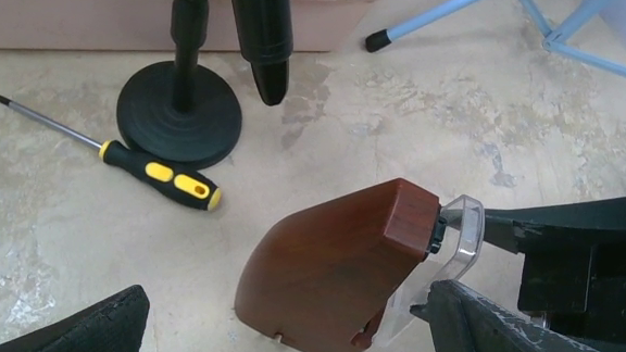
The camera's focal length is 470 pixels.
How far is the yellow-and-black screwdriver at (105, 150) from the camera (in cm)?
39.1
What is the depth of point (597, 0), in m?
0.504
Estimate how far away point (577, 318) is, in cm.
26.5
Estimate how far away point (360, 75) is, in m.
0.513
